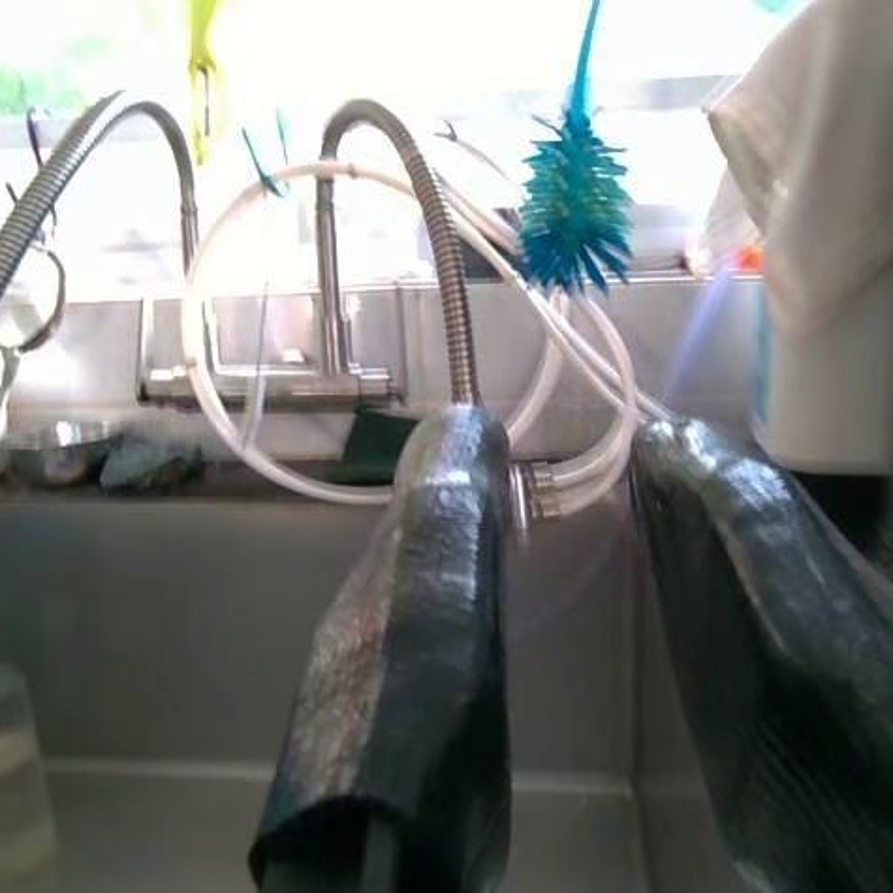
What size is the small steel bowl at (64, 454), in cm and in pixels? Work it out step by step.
Actual size ≈ 7.4 cm
Edge pixels: (8, 454), (108, 454)
Apparent size = 108 - 8 = 100 px
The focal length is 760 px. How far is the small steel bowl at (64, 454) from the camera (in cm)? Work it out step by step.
Depth = focal length × actual size / apparent size = 760 × 7.4 / 100 = 56.2 cm
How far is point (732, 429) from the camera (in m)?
0.490
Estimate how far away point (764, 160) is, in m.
0.384
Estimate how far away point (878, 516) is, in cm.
34.3
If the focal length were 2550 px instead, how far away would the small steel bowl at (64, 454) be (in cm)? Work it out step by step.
Depth = focal length × actual size / apparent size = 2550 × 7.4 / 100 = 188.7 cm
